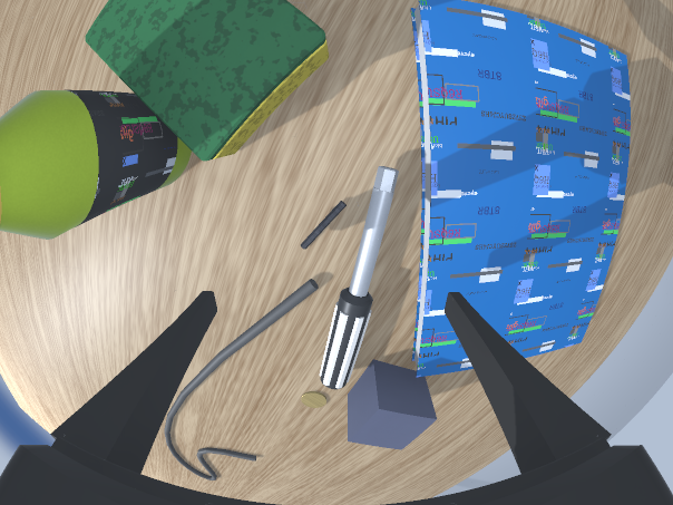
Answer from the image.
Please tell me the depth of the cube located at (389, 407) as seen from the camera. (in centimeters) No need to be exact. 14
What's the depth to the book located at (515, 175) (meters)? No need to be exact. 0.11
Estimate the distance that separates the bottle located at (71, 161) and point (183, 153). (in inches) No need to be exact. 3
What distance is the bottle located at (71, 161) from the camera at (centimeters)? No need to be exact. 5
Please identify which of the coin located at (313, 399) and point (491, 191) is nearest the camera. point (491, 191)
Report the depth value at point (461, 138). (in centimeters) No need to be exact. 11
